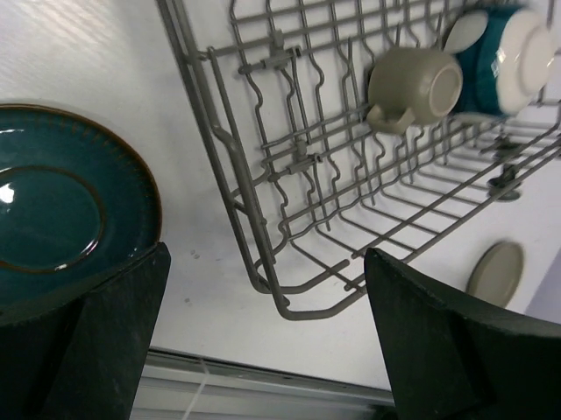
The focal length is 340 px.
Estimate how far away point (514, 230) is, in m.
0.556
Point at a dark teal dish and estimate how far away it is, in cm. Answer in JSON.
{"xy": [81, 210], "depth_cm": 21.9}
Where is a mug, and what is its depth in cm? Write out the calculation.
Pixel: (415, 82)
Edge pixels: (368, 87), (458, 95)
Span in the image = √((458 − 368)² + (95 − 87)²) = 90 px
Actual span ≈ 7.3 cm
Distance = focal length × actual span ÷ span in the image = 340 × 7.3 ÷ 90 = 27.6 cm
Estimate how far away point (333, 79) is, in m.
0.290
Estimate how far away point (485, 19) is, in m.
0.307
